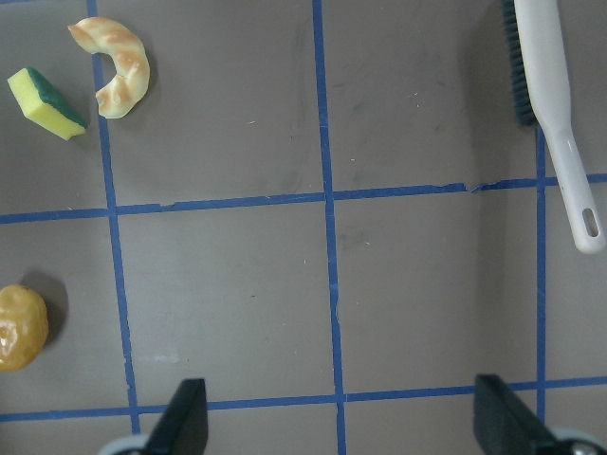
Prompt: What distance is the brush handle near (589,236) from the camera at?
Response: It's about 41.1 cm away.

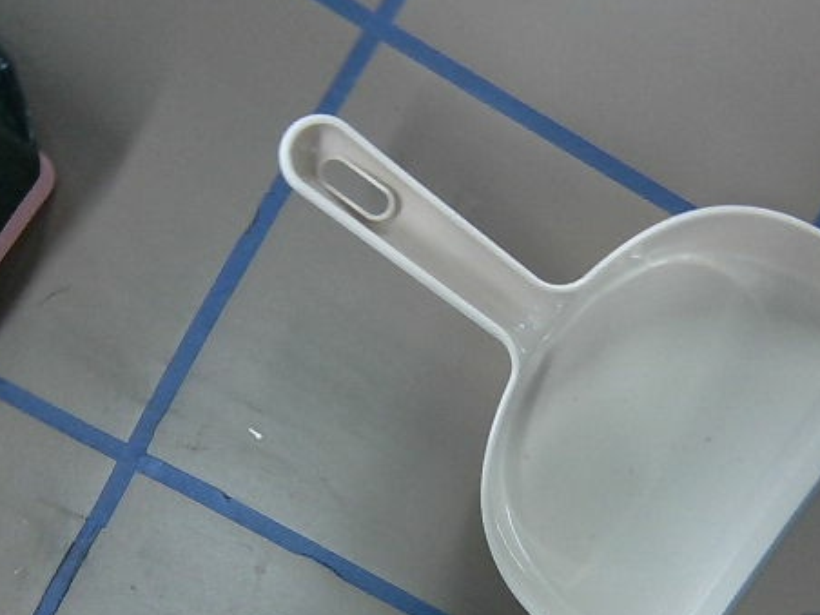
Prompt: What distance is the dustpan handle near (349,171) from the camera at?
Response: It's about 39.6 cm away.

